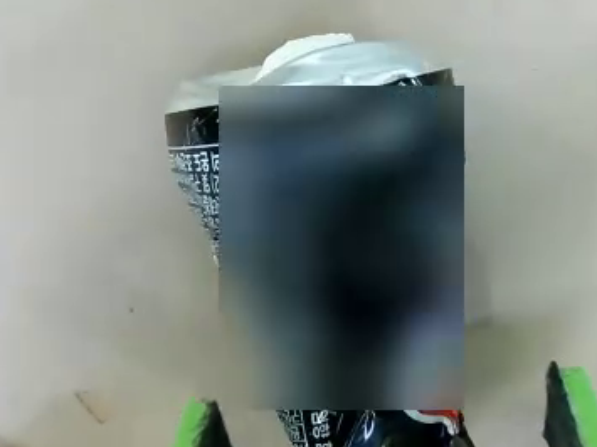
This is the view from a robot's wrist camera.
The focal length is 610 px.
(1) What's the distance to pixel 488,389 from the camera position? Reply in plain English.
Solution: The camera is 16.5 centimeters from pixel 488,389.
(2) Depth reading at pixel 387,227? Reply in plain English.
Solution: Roughly 9.8 centimeters from the viewpoint.
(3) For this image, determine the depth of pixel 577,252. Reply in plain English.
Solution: Somewhere near 15.1 centimeters.
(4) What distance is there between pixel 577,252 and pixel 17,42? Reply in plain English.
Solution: It's about 15.7 centimeters.
